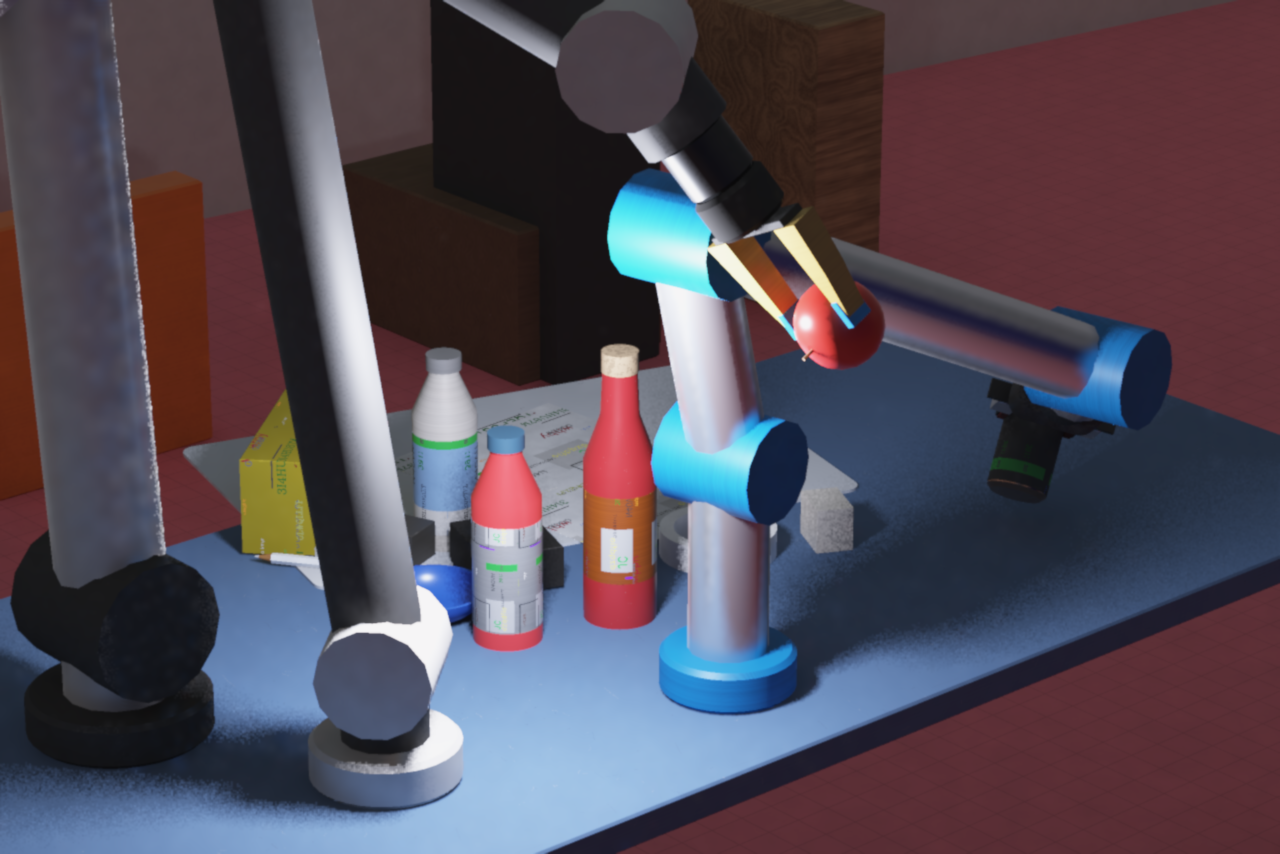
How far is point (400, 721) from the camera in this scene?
9.259 ft

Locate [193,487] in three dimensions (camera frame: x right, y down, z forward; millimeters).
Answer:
(-665, 90, 5750)

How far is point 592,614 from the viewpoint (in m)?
3.15

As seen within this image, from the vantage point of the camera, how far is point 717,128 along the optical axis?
2.66 metres

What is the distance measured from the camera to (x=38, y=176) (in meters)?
2.75

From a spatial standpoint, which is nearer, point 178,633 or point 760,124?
point 178,633

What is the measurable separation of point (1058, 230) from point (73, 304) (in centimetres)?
425.8

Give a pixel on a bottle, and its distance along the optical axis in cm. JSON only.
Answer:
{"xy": [619, 503], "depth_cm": 310.0}

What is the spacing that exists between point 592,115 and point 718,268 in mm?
227

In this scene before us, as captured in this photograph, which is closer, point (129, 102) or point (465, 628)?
point (465, 628)

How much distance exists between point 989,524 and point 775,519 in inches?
17.23

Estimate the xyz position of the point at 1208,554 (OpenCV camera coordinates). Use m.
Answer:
(0.484, 0.109, 3.288)

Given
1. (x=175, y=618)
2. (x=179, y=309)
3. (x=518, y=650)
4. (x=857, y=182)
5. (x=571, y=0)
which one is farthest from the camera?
(x=857, y=182)

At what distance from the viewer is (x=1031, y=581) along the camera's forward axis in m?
3.23

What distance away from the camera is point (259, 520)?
3263 millimetres

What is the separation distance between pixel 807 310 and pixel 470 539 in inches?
23.52

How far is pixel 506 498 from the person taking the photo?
10.026ft

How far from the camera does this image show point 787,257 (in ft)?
9.42
